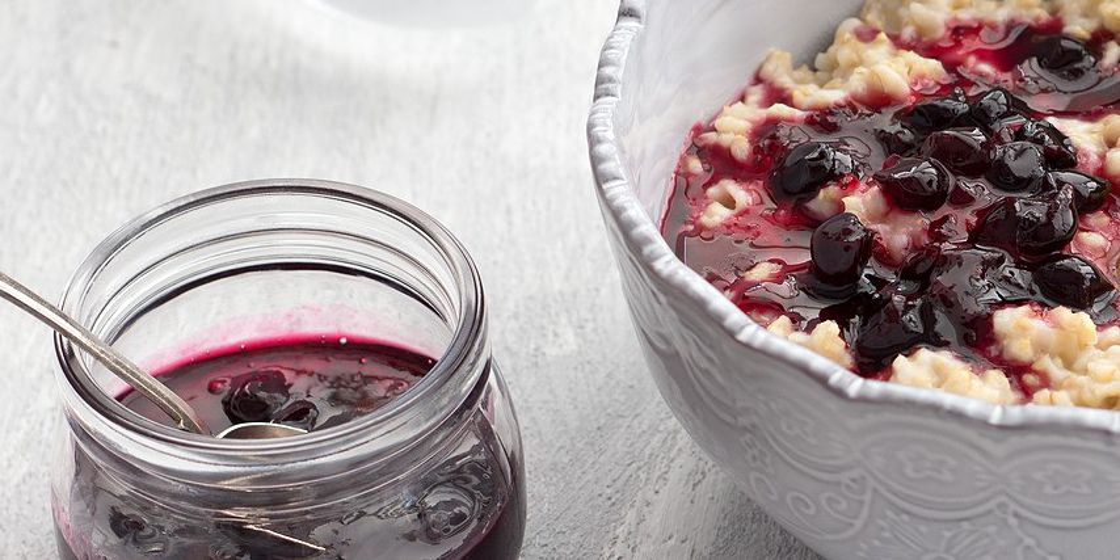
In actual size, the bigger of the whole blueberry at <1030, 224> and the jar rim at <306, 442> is the jar rim.
